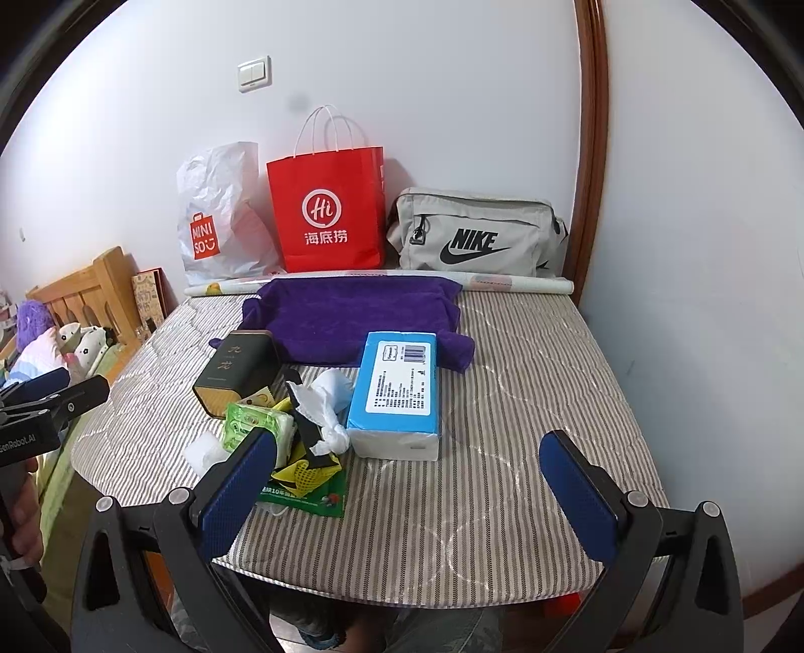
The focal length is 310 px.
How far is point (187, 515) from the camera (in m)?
0.06
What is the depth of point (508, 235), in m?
0.57
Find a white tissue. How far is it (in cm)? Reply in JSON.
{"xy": [327, 395], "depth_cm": 32.8}
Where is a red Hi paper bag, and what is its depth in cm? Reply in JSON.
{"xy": [327, 196], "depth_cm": 55.9}
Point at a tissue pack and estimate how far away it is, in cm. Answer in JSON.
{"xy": [392, 422], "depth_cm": 28.8}
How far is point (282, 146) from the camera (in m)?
0.59
